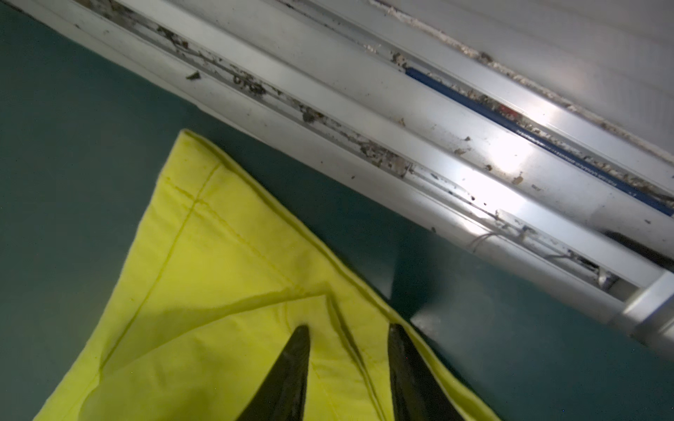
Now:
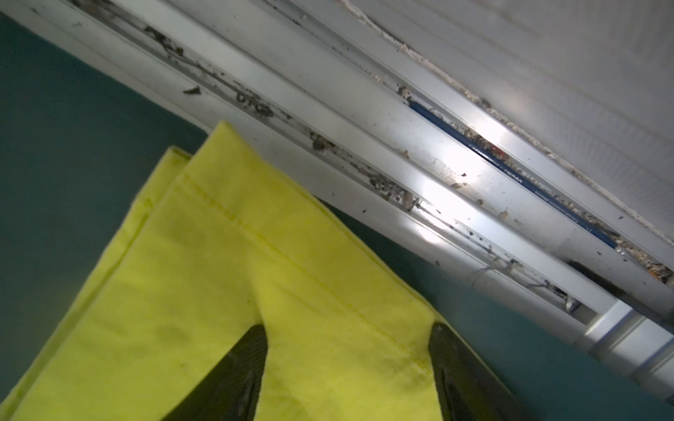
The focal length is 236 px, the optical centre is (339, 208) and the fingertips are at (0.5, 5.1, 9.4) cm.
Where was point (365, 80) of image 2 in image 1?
[358, 52]
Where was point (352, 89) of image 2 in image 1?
[344, 62]
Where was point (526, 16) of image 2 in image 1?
out of view
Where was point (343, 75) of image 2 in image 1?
[335, 50]
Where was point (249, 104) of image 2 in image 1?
[244, 85]
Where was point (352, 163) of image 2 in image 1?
[342, 132]
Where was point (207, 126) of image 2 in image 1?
[207, 107]
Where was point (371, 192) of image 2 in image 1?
[362, 159]
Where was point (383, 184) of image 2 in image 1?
[373, 151]
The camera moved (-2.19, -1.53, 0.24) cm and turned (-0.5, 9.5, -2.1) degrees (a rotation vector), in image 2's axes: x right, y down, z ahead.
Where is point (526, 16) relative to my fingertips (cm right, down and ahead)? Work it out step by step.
Same point in image 1: out of view, so can't triangulate
Depth ~ 7.8 cm
Right of the camera ~ 6.2 cm
Down from the camera ~ -5.9 cm
From the fingertips = (right, down, depth) - fingertips = (6.2, -5.9, 7.8) - (0.5, 5.1, 9.4) = (5.7, -11.0, -1.6) cm
Would closing now pinch that exact spot? no
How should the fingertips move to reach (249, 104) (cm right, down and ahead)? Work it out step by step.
Same point in image 1: (244, 85)
Lens distortion: small
Corrected for the turn = (244, 85) rotated by (0.5, -9.5, 2.1) degrees = (199, 67)
Parallax in x = 199 - 249 = -50 px
Pixels from centre = 199 - 339 = -140 px
Depth = (focal length * move right - pixels from centre * move ahead) / parallax = (236 * (-2.19) - (-140) * 0.24) / (-50) = (-516.84 - (-33.6)) / (-50) = -483.24 / (-50) = 9.7 cm
Right of the camera ~ -3.7 cm
Down from the camera ~ -4.0 cm
From the fingertips = (right, down, depth) - fingertips = (-3.7, -4.0, 9.7) - (0.5, 5.1, 9.4) = (-4.2, -9.1, 0.3) cm
Would closing now pinch that exact spot? no
